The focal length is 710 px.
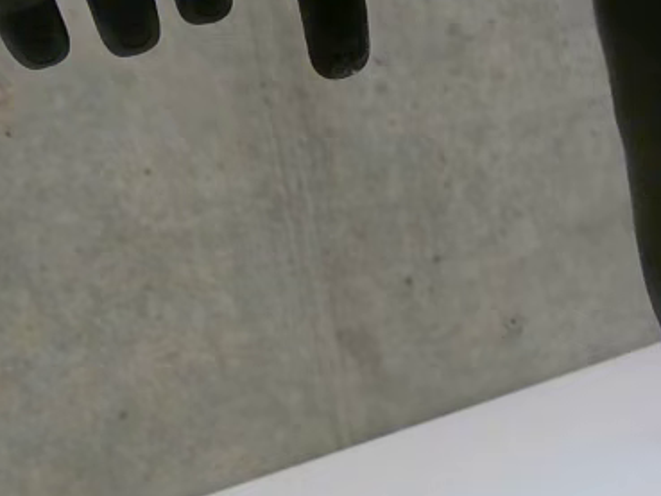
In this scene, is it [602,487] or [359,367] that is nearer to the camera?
[602,487]

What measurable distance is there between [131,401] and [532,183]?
477mm

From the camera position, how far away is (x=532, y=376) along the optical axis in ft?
2.602

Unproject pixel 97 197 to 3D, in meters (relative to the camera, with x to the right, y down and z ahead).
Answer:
(-0.211, -0.046, 0.637)

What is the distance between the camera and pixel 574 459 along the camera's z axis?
1.995ft

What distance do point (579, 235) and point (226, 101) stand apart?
42.4 cm

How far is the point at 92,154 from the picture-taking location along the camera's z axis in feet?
2.075

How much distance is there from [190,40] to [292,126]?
12.5 cm

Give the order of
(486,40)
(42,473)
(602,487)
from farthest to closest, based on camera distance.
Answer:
1. (486,40)
2. (42,473)
3. (602,487)

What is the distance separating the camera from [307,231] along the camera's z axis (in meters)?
0.700

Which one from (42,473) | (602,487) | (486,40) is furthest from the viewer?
(486,40)

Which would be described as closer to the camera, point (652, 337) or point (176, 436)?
point (176, 436)

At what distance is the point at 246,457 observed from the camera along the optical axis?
2.288ft

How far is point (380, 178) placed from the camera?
71.9cm

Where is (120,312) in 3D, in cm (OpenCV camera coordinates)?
(-19.3, 5.9, 65.1)

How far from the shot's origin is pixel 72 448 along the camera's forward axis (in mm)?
647

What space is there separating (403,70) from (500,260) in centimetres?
23.1

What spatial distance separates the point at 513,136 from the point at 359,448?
37.0 cm

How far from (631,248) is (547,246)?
11.6cm

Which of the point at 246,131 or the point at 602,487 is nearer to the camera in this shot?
the point at 602,487

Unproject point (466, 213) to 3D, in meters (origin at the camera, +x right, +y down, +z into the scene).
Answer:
(0.146, -0.037, 0.753)

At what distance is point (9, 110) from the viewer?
0.608 meters

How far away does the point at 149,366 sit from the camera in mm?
663
